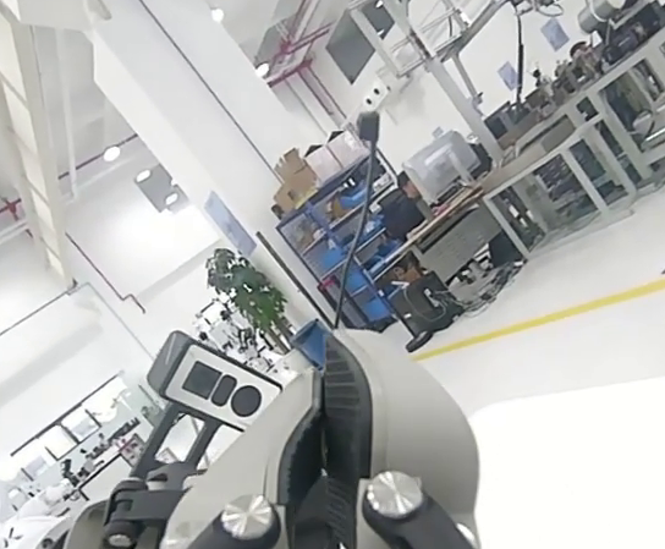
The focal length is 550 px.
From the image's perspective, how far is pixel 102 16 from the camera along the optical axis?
4.923m

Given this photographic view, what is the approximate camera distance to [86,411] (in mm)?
6099

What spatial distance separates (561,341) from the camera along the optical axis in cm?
268.2

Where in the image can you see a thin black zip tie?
[356,250]

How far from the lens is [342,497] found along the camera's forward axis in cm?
10.2

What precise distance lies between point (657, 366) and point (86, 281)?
6721mm

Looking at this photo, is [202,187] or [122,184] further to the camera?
[122,184]

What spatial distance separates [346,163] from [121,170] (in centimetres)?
350.9

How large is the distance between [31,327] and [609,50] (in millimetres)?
6605

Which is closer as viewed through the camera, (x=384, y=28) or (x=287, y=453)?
(x=287, y=453)

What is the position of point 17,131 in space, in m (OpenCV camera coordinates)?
(-3.549, -1.525, 6.411)

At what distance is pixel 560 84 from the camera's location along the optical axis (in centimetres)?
418.2

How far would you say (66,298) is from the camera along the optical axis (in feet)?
22.893

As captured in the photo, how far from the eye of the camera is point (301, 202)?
16.996ft

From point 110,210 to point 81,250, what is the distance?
0.631m

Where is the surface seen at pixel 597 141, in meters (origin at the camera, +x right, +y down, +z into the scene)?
(1.783, -0.844, 3.901)

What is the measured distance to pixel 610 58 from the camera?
396.1 centimetres

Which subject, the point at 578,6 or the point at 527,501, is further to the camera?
the point at 578,6
